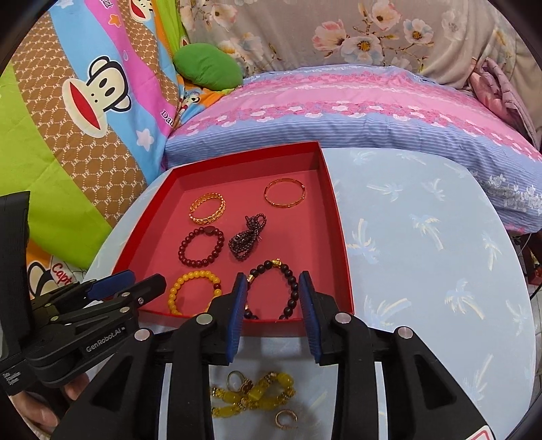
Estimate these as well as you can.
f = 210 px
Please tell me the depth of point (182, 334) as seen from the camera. Close to 6.6 cm.
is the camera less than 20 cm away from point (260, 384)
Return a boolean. true
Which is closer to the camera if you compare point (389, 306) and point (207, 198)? Closer: point (389, 306)
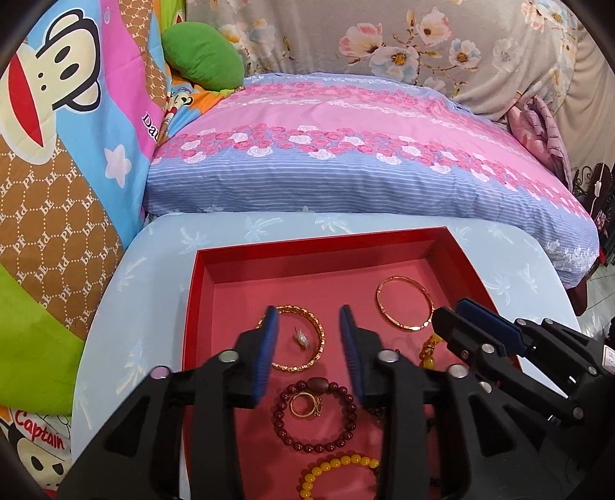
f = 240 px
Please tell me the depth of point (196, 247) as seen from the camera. Close to 25.1 cm.
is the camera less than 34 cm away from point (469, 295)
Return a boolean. true
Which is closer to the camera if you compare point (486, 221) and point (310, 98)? Closer: point (486, 221)
